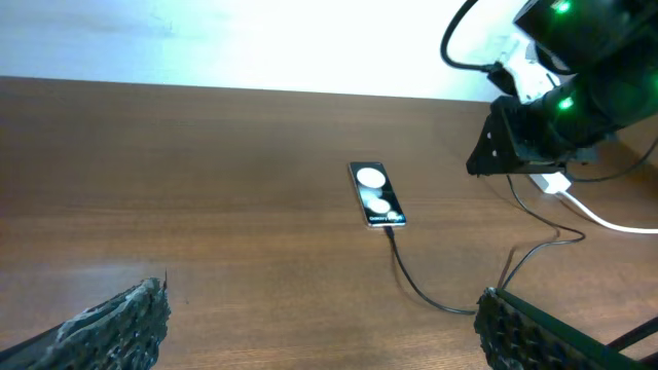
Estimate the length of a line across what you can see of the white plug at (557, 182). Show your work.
True span ≈ 7.1 cm
Edge pixels: (537, 184), (570, 182)
Apparent span = sqrt((570 - 537)^2 + (184 - 182)^2) = 33 px
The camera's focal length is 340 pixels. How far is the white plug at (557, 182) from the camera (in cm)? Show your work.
Distance = focal length * true span / apparent span = 340 * 7.1 / 33 = 73.2 cm
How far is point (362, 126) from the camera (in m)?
0.80
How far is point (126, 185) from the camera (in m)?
0.55
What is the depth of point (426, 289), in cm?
49.3
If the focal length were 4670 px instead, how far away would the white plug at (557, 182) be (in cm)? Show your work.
Distance = focal length * true span / apparent span = 4670 * 7.1 / 33 = 1004.8 cm
